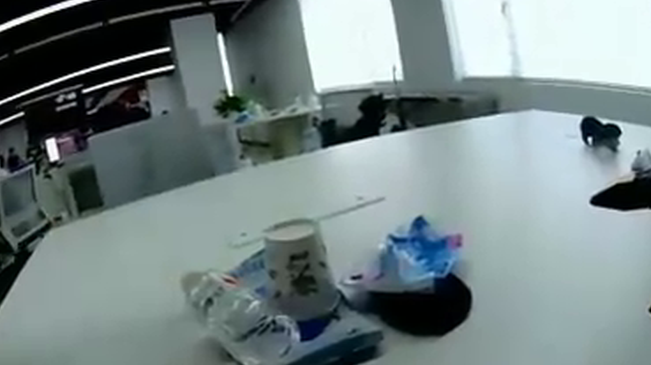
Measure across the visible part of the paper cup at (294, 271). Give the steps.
Real size ~ 5.5 cm
Endpoints: (269, 277), (328, 265)
Size in pixels = sqrt((328 - 269)**2 + (277 - 265)**2) = 60 px
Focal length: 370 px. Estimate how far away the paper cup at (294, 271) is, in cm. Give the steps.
Distance from the camera = focal length * real size / size in pixels = 370 * 5.5 / 60 = 33.9 cm
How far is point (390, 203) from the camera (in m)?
0.634
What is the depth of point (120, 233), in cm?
78.6
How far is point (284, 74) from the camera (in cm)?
502.5
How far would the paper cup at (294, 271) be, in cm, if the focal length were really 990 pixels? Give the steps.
Distance from the camera = focal length * real size / size in pixels = 990 * 5.5 / 60 = 90.8 cm
